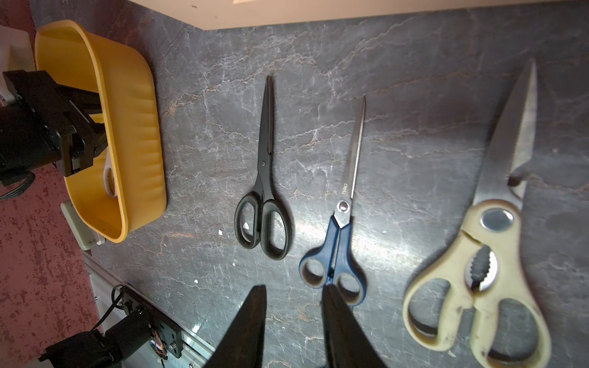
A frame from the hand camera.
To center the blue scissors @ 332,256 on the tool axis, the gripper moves 0.038 m to the right and 0.060 m down.
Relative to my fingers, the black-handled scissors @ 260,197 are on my left.
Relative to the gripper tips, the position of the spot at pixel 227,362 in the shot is lower.
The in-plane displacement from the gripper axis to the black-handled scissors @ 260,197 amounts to 0.034 m to the left and 0.026 m down.
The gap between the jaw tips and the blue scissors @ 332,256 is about 0.110 m.
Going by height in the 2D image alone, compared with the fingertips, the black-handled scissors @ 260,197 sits higher.
